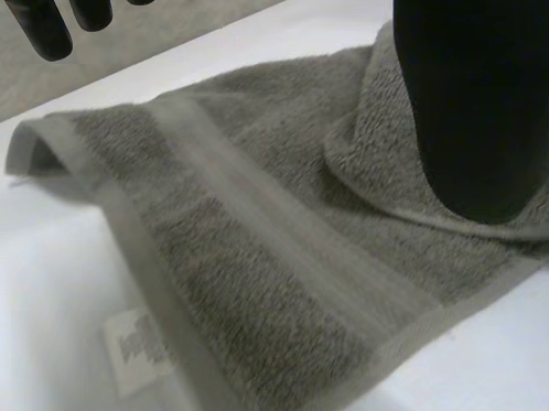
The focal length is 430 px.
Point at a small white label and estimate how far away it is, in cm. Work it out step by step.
Position in the image: (135, 348)
Endpoints: (110, 360), (162, 340)
Span in the image = sqrt((162 - 110)^2 + (360 - 340)^2) = 56 px
Physical span ≈ 2.6 cm
Distance = focal length * physical span / span in the image = 430 * 2.6 / 56 = 20.0 cm
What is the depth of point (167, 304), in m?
0.224
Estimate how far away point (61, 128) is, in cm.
31.8
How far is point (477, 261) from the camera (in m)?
0.209
